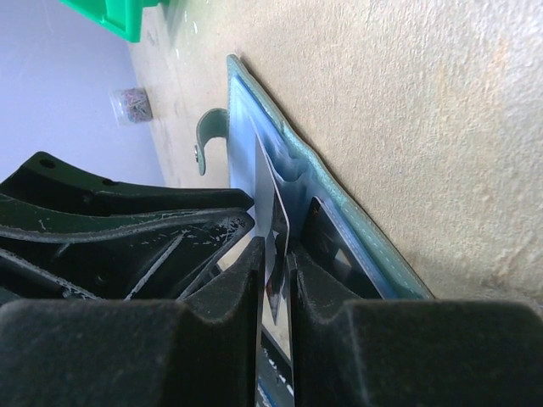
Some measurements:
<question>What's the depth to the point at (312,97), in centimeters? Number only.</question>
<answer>11.9</answer>
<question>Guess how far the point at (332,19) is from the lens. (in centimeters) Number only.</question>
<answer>9.8</answer>
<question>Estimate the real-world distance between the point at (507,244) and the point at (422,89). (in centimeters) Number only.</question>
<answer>3.9</answer>
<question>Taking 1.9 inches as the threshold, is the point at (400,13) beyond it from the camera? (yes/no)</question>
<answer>yes</answer>
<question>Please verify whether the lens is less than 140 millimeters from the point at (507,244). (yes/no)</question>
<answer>yes</answer>
